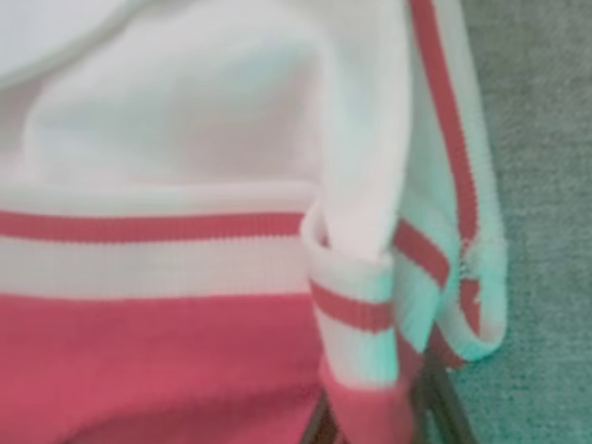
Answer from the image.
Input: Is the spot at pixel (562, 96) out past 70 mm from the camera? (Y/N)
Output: Y
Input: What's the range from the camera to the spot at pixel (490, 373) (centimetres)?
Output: 10 cm
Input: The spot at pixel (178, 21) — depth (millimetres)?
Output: 101 mm
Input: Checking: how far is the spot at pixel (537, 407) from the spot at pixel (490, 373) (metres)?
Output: 0.01 m
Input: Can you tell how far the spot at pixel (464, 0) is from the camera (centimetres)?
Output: 11 cm
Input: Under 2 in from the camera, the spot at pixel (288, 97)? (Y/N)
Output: N
